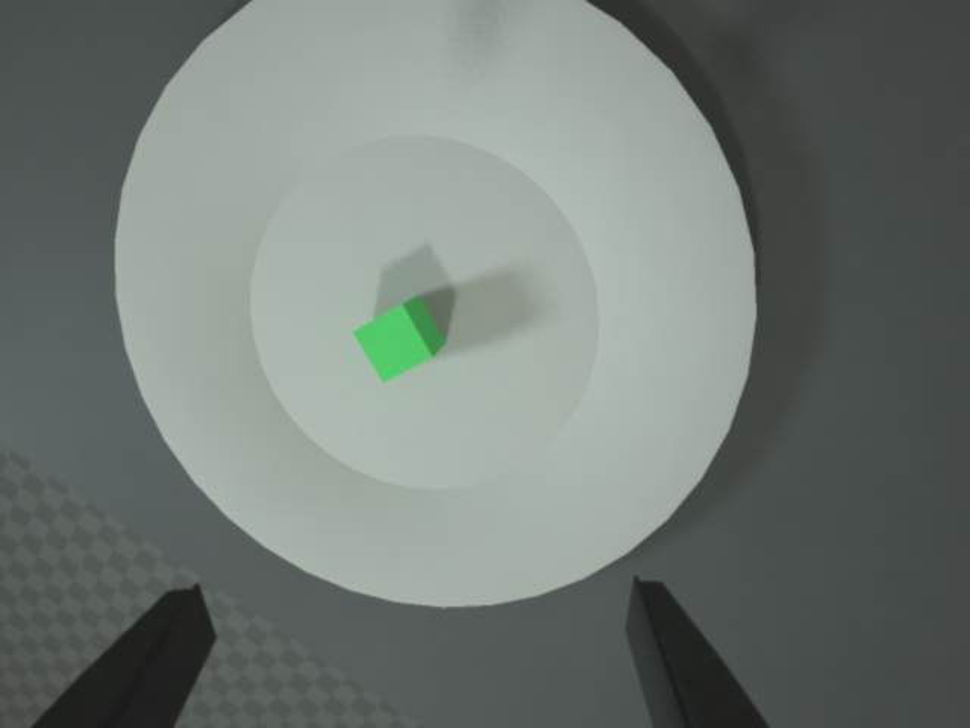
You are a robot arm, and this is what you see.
> Can you confirm the jaws are lined up with the plate @ (505, 246) to within 0.03 metres? Return a boolean.
False
> how far left right up down to get on the cube @ (400, 338)
No need to be exact. Answer in a sentence.
Jog 0.02 metres left and 0.01 metres up.
> State the lateral offset of the surface at (758, 65) with respect to the gripper tips. No need to be exact. Tell me briefly.
0.11 metres right or so.
> How far past the fingertips, in the pointing direction, is the surface at (963, 155)? No need to be exact. Tell me briefly.
Still 0.12 metres.
